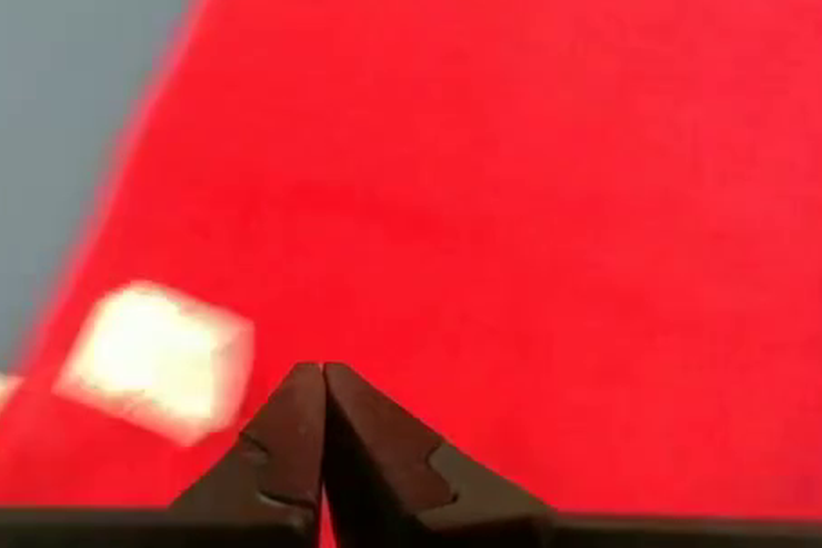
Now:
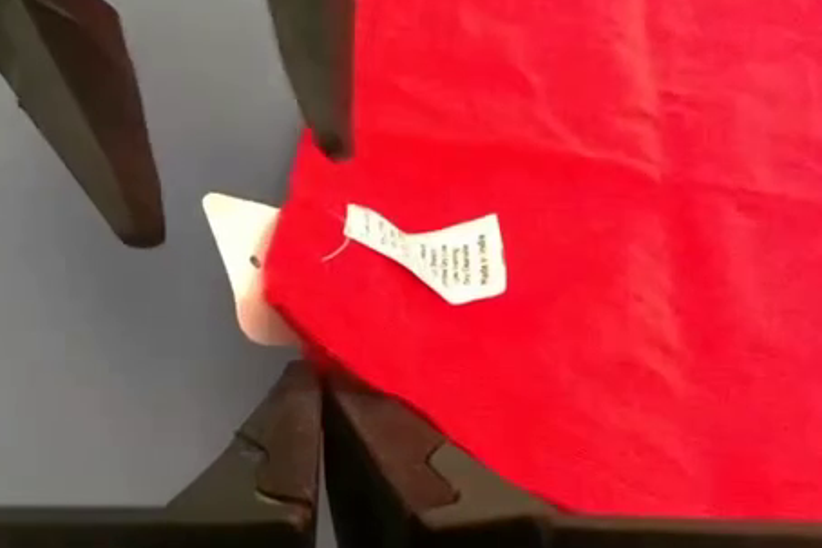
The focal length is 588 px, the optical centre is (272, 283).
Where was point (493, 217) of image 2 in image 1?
moved
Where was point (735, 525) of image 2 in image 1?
on the gripper
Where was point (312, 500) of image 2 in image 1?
on the gripper
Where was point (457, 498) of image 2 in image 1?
on the gripper
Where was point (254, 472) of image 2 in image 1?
on the gripper
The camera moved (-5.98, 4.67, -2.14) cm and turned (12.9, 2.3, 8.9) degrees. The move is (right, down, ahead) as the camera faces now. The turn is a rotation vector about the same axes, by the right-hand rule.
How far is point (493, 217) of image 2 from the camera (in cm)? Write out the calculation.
In image 1: it moved, so can't triangulate
Depth: about 17.5 cm
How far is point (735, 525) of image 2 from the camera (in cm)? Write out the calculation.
In image 1: it moves with the camera, so can't triangulate
Depth: about 3.6 cm
